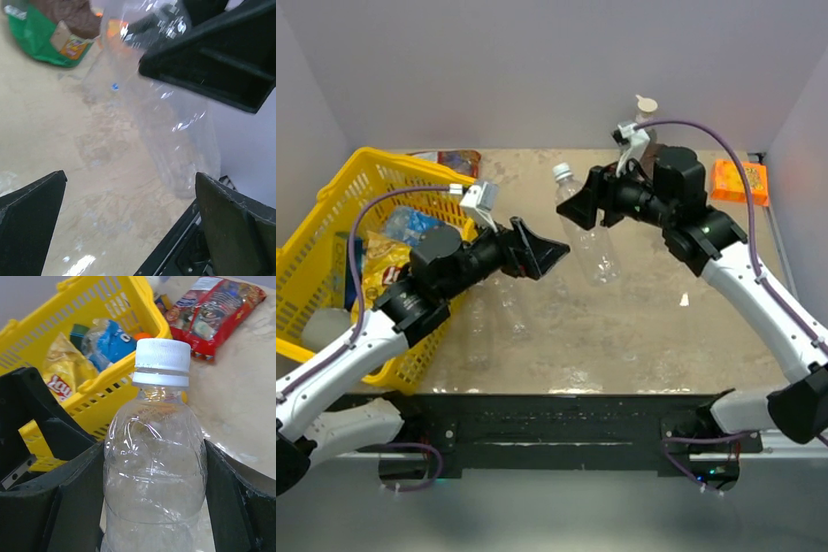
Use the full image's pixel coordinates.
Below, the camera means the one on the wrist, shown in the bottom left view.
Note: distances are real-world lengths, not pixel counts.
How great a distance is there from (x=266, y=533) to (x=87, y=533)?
75 millimetres

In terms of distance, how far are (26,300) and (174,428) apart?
0.646m

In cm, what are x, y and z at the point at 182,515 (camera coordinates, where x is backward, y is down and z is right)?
(-11.3, 5.2, 2.3)

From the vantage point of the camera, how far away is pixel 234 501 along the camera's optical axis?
0.083 meters

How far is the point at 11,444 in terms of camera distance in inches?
9.02

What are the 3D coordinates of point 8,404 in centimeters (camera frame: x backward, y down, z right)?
(-21.7, -0.9, -11.8)

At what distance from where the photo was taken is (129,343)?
44.8 cm

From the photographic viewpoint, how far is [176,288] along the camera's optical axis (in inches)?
27.72

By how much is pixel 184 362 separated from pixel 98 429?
37.6 cm

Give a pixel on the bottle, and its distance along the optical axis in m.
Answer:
(156, 465), 0.112 m

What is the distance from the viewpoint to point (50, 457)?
1.656 feet

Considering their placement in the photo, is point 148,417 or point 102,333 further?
point 102,333

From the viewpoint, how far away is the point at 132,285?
420 millimetres

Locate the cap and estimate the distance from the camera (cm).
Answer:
[161,356], 11.6 cm

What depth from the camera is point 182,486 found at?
0.112m

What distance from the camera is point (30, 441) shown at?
1.399 ft

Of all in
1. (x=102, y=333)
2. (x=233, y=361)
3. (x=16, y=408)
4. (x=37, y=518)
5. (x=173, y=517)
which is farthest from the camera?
(x=233, y=361)

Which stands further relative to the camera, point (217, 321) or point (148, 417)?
point (217, 321)

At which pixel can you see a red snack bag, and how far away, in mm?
[216,310], 522 mm

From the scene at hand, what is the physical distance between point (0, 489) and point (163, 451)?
16.8 cm
